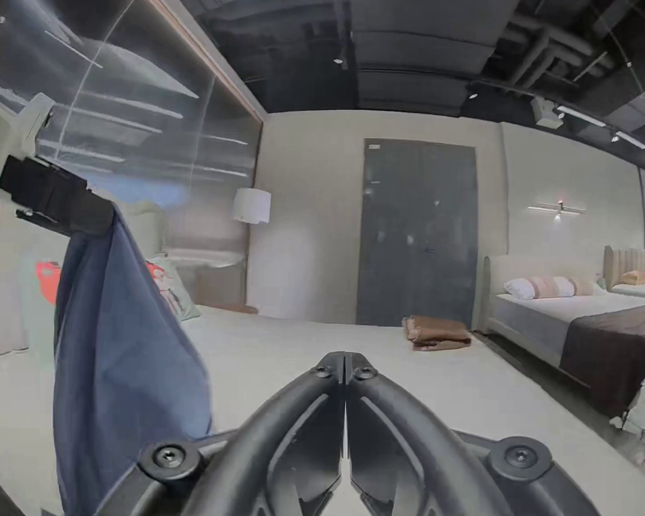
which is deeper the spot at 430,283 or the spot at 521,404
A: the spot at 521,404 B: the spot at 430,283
B: the spot at 430,283
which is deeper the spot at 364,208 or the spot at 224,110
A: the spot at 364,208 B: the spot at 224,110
A: the spot at 364,208
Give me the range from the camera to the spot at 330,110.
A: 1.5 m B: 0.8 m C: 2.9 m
C: 2.9 m
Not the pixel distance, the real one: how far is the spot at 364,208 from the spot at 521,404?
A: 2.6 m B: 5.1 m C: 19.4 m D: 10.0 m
A: 2.6 m
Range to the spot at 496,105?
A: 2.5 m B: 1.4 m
A: 2.5 m
